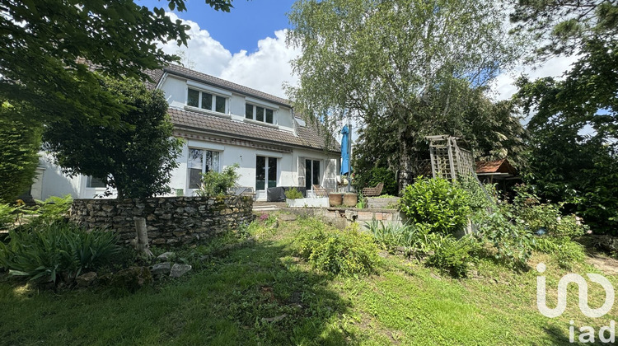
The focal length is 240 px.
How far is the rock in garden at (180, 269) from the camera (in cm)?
431.8
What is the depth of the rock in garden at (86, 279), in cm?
381.2
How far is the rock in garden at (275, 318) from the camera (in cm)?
293.5
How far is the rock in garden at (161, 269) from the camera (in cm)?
425.8
